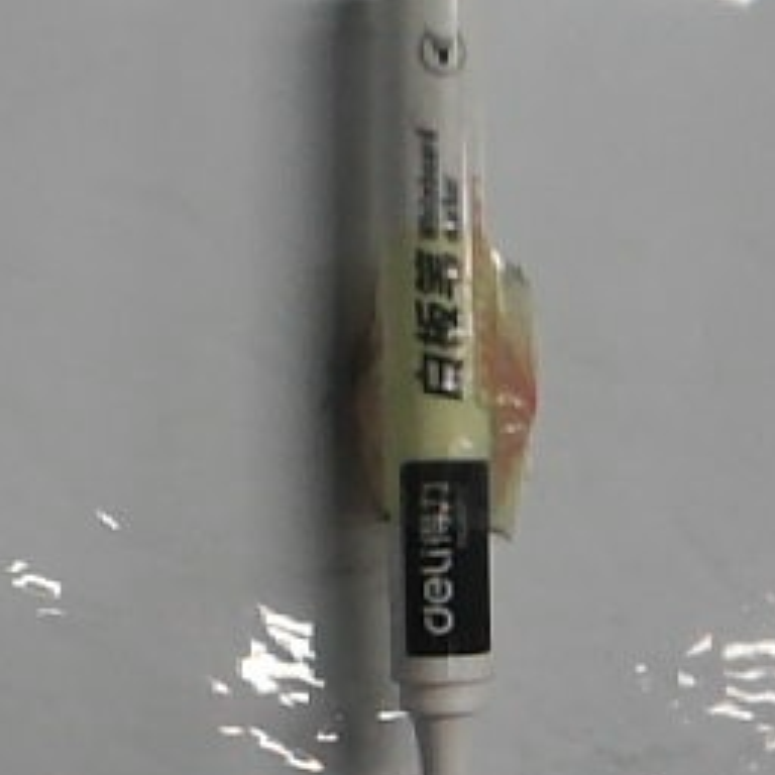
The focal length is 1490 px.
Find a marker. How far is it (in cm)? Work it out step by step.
Position in the image: (440, 443)
Edge pixels: (380, 381), (486, 378)
Size in the image = sqrt((486 - 380)^2 + (381 - 378)^2) = 106 px
Actual size: about 1.5 cm
Depth = focal length * actual size / size in the image = 1490 * 1.5 / 106 = 21.1 cm
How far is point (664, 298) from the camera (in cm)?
25.0
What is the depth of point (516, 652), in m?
0.243
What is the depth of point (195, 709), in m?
0.226
